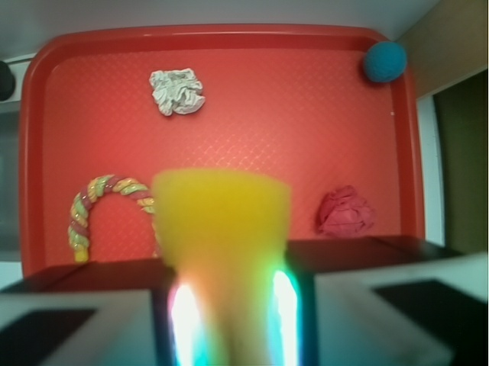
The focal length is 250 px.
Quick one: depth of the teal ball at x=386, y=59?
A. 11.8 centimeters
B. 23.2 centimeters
B. 23.2 centimeters
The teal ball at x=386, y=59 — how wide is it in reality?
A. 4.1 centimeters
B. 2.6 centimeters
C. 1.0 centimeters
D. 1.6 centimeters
A. 4.1 centimeters
